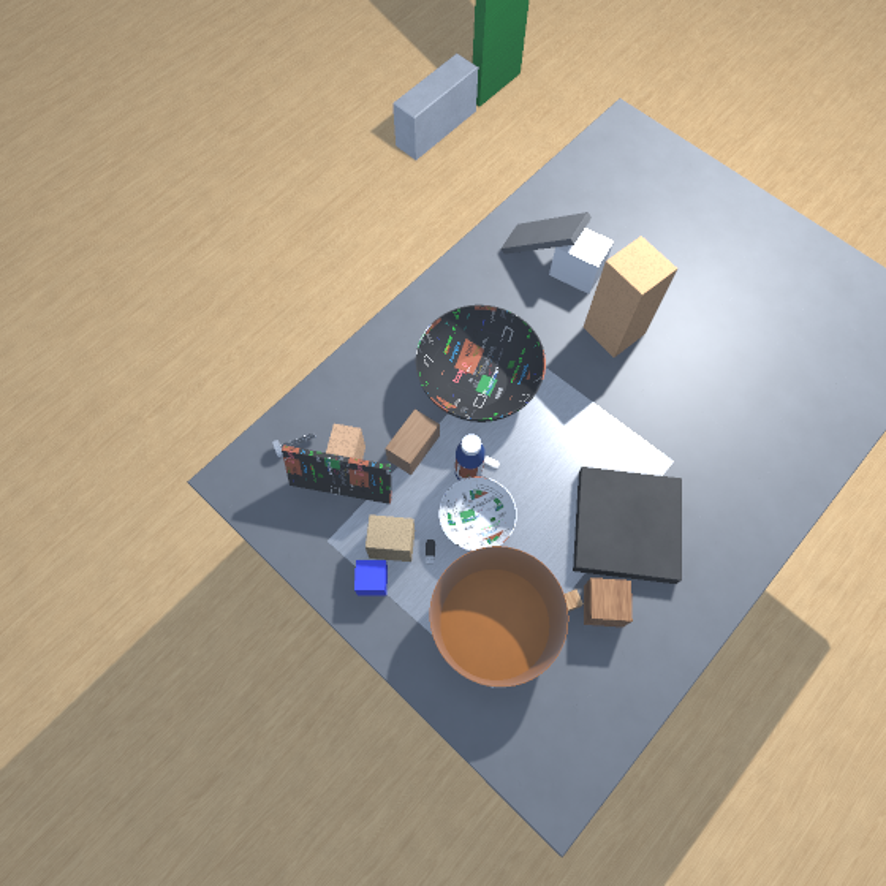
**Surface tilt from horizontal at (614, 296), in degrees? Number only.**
90

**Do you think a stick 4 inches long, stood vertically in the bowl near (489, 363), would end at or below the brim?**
no

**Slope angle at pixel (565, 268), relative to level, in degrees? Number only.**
90

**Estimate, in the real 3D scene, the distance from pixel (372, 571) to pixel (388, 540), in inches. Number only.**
2

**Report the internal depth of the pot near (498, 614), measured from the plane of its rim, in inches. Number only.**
3

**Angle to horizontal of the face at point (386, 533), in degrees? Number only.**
0

